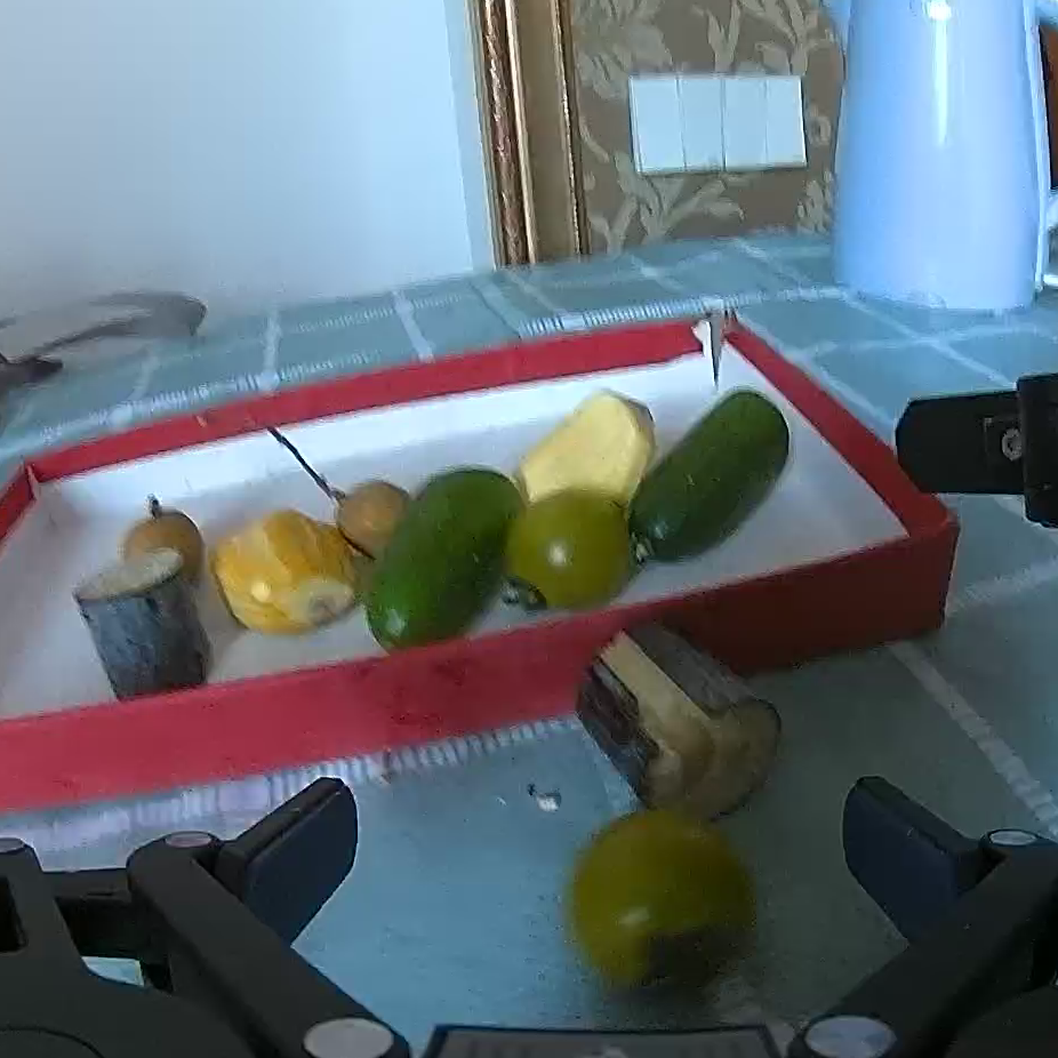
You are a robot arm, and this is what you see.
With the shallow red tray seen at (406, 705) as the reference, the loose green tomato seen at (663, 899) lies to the right in the picture.
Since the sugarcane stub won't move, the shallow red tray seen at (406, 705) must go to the left in the image to meet it.
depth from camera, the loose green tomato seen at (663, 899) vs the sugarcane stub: closer
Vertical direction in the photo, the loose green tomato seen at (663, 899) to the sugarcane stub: up.
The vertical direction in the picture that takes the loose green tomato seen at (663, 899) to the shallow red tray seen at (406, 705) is up.
